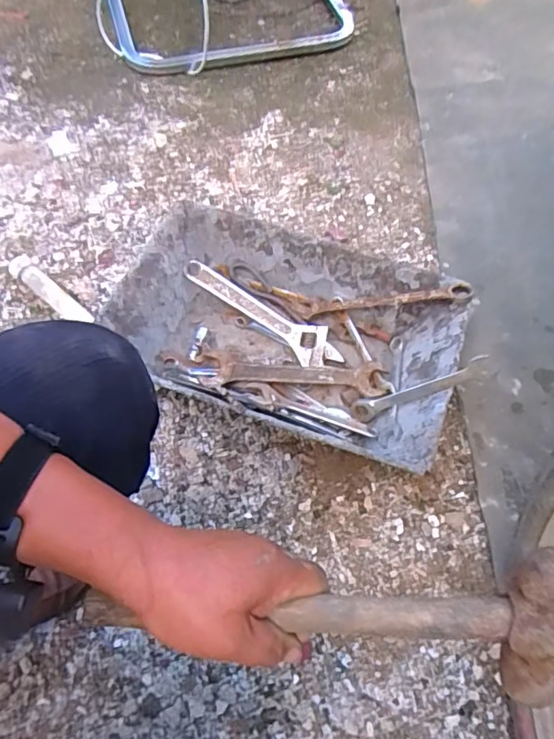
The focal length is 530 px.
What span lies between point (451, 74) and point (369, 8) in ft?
0.937

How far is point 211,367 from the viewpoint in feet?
2.561

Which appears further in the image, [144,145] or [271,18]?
[271,18]

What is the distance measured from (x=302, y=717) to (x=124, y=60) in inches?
51.26

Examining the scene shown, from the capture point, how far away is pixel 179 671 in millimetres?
618

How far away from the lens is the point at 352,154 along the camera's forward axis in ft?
3.415

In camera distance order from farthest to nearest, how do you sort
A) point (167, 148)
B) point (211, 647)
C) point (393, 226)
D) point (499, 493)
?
point (167, 148) > point (393, 226) > point (499, 493) > point (211, 647)

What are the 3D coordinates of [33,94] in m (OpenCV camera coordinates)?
(-0.522, -0.590, 1.158)

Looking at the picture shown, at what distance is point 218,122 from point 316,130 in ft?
0.661

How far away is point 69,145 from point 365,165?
23.23 inches

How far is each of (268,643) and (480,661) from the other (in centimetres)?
42.0

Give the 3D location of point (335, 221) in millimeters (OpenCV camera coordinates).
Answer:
(106, -269, 963)

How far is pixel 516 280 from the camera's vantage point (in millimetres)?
879

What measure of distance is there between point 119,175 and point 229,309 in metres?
0.392

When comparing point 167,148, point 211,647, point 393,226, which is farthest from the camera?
point 167,148

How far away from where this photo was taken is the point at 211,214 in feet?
2.757

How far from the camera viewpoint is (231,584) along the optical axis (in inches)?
12.04

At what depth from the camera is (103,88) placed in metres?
1.165

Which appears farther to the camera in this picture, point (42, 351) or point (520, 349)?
point (520, 349)

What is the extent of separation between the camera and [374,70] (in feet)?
3.770

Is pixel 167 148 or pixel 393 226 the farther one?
pixel 167 148

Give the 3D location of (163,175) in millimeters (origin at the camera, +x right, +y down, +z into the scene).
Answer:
(-217, -373, 1029)

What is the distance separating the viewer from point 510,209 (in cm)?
95.6
